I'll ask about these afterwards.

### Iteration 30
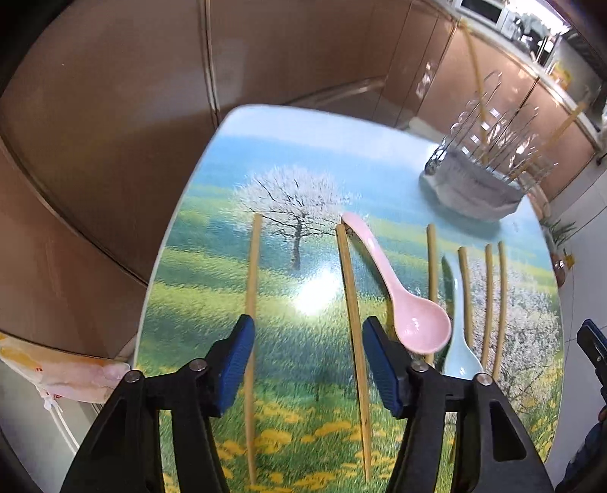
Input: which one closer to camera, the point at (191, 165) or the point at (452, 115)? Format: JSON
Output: {"answer": "point at (191, 165)"}
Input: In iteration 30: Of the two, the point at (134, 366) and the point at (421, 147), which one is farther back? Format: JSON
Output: {"answer": "point at (421, 147)"}
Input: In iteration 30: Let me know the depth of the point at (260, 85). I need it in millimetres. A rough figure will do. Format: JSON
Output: {"answer_mm": 287}

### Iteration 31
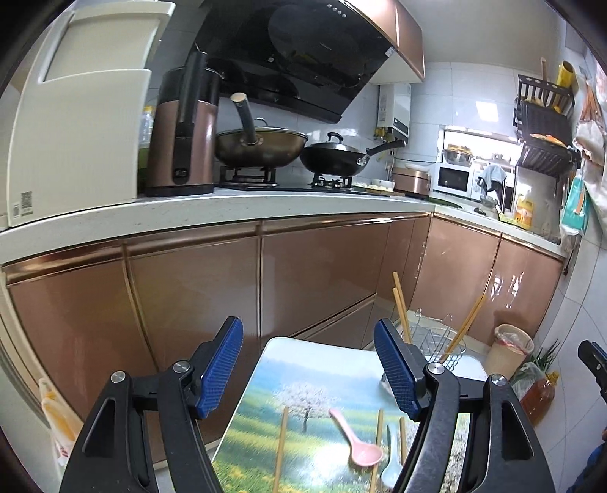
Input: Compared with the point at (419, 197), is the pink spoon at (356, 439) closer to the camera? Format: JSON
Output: {"answer": true}
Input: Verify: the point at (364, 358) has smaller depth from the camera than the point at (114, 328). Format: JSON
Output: {"answer": false}
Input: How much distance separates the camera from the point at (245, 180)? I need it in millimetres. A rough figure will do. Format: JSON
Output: {"answer_mm": 681}

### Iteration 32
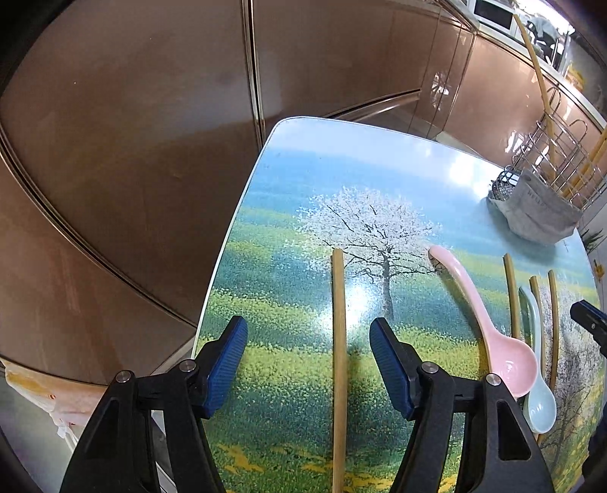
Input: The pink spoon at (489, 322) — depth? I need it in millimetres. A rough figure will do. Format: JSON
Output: {"answer_mm": 135}
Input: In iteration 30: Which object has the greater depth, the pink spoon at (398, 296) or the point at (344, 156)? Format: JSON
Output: {"answer": "point at (344, 156)"}
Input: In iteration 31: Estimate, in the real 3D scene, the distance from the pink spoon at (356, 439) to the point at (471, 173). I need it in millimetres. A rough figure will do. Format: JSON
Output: {"answer_mm": 1787}
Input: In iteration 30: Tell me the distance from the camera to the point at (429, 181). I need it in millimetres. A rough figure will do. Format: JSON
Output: {"answer_mm": 247}
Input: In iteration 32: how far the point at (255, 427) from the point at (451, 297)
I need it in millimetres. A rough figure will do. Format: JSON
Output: {"answer_mm": 168}
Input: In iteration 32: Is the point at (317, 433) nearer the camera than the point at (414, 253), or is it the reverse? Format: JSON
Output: {"answer": "point at (317, 433)"}
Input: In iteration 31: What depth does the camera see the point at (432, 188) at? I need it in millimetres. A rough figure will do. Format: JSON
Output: {"answer_mm": 1621}
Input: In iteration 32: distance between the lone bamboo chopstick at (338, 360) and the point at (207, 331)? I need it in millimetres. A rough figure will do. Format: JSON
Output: {"answer_mm": 88}
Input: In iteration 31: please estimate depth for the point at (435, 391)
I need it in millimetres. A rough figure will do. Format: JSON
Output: {"answer_mm": 63}
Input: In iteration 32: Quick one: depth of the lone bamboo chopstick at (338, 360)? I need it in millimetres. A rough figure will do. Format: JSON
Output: {"answer_mm": 135}
